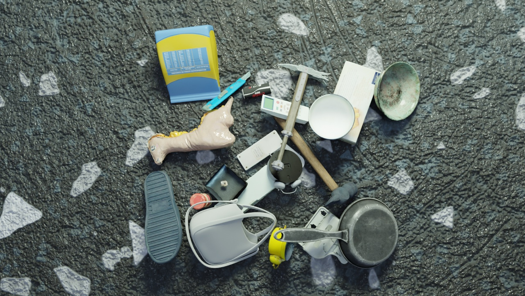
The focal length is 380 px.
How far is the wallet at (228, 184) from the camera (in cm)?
105.2
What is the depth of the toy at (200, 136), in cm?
108.7
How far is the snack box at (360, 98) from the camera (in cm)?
104.4
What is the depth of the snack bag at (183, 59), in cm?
108.1
